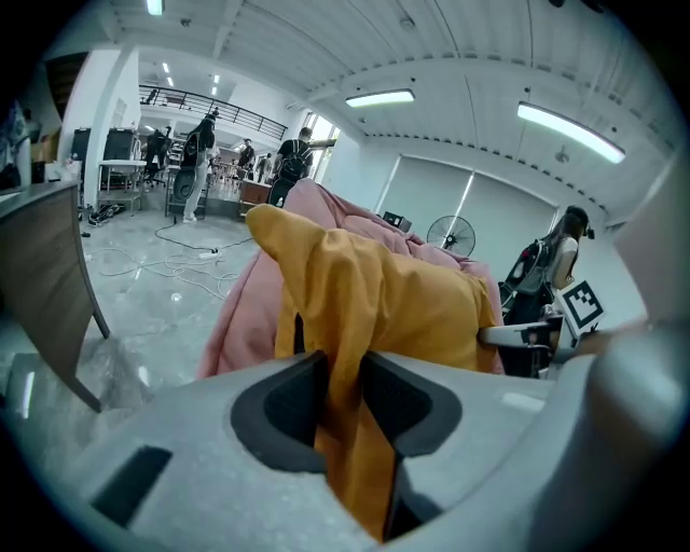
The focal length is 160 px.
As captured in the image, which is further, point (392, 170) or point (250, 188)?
point (392, 170)

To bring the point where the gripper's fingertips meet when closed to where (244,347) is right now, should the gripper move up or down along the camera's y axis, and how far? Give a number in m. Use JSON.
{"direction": "down", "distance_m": 0.039}

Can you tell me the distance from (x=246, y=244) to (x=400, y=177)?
356.4 cm

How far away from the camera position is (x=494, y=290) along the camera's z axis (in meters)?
0.376

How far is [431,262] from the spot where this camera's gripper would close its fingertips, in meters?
0.378

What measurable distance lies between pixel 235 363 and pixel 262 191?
3361 mm

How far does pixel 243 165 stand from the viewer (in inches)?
139.07

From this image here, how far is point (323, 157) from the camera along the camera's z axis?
494.7 cm

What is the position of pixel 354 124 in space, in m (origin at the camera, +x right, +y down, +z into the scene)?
(0.265, -3.706, 3.268)

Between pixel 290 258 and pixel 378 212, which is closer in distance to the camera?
pixel 290 258

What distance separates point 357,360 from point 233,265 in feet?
5.793

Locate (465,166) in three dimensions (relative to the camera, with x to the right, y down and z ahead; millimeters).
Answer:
(2404, -2074, 2436)

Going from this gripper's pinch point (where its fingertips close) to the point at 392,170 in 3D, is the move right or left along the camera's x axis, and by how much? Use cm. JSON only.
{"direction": "right", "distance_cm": 118.0}

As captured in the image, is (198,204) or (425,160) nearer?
(198,204)

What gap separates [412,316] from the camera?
0.119 m

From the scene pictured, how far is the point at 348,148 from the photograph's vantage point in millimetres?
4148

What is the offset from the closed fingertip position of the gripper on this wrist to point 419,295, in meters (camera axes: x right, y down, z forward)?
(0.053, -0.034, 0.011)

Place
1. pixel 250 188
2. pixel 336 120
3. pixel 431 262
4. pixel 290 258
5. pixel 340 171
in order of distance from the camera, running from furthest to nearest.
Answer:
pixel 340 171
pixel 336 120
pixel 250 188
pixel 431 262
pixel 290 258

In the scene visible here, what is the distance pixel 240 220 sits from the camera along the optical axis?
277.3cm

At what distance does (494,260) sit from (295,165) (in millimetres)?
3713

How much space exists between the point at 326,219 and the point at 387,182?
3.979m

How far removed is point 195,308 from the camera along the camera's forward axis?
33.67 inches

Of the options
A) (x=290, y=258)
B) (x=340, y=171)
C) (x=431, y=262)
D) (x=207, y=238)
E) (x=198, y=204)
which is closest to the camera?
(x=290, y=258)

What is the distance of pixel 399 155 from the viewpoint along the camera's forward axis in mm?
3303

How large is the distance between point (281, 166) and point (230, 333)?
7.545 feet

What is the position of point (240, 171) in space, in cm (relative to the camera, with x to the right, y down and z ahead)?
(-264.1, -255.9, 338.9)

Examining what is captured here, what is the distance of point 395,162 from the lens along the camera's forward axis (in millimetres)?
3379
